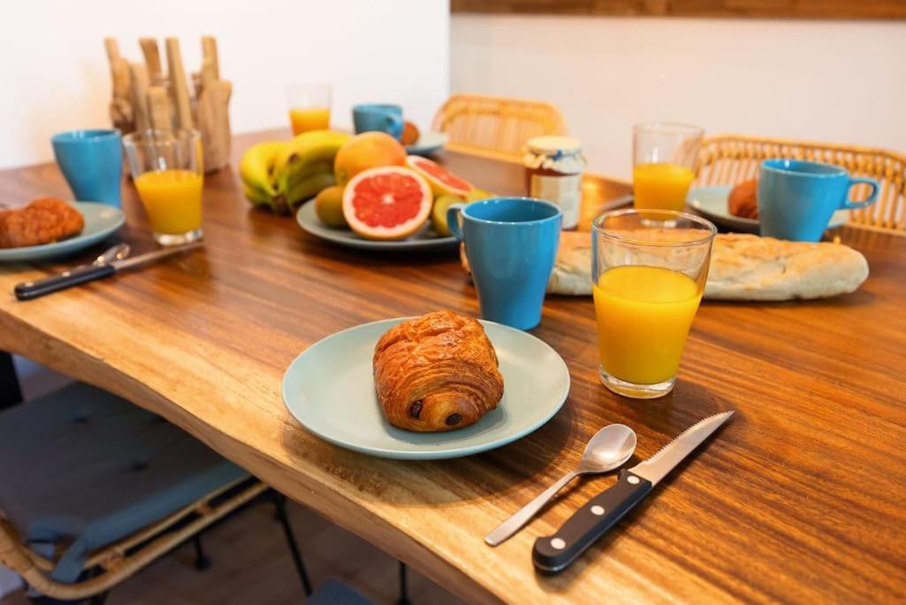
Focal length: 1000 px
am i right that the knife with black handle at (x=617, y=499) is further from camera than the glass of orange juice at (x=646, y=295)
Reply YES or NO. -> NO
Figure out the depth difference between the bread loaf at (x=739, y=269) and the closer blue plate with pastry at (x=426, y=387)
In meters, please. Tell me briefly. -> 0.241 m behind.
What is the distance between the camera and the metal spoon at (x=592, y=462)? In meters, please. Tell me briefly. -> It's about 0.660 m away.
